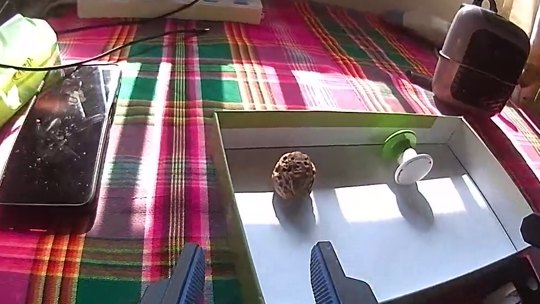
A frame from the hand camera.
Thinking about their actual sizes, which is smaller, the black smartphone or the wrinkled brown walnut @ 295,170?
The wrinkled brown walnut.
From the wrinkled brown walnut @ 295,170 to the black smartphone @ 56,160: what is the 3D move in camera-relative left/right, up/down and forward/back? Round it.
Left 16cm; up 1cm; back 1cm.
